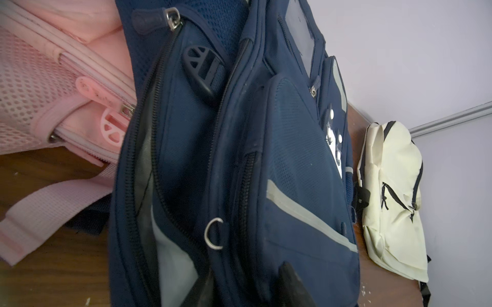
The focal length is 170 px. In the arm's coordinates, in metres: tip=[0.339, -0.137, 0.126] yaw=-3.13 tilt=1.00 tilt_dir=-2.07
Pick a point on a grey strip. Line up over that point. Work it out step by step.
Grey strip: pixel (284, 203)
Where the gripper would land: (245, 255)
Gap right in the image ≈ 0.022 m
Gap up in the image ≈ 0.027 m
Image right, in the arm's axes = (cos(yaw), sin(yaw)) = (cos(-3.13), sin(-3.13)) = (-1.000, -0.012)
Image up, in the arm's axes = (-sin(yaw), cos(yaw)) = (0.012, -1.000)
Move = gap right × image right + gap up × image up = 0.022 × (-1.000, -0.012) + 0.027 × (0.012, -1.000) = (-0.022, -0.027) m
Target = tip + move = (0.339, -0.137) + (-0.022, -0.027) = (0.317, -0.164) m
Length of the move = √((-0.022)² + (-0.027)²) = 0.035 m
Lined up already (within 0.02 m)? 0.035 ≥ 0.02, so no
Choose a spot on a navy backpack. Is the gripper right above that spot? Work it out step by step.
Navy backpack: pixel (233, 214)
Where the gripper would land: (245, 255)
Gap right in the image ≈ -0.019 m
Gap up in the image ≈ 0.019 m
Image right, in the arm's axes = (cos(yaw), sin(yaw)) = (cos(-3.13), sin(-3.13)) = (-1.000, -0.012)
Image up, in the arm's axes = (-sin(yaw), cos(yaw)) = (0.012, -1.000)
Move = gap right × image right + gap up × image up = -0.019 × (-1.000, -0.012) + 0.019 × (0.012, -1.000) = (0.019, -0.019) m
Target = tip + move = (0.339, -0.137) + (0.019, -0.019) = (0.358, -0.156) m
Length of the move = √(0.019² + (-0.019)²) = 0.027 m
Lined up (within 0.02 m)? 0.027 ≥ 0.02, so no
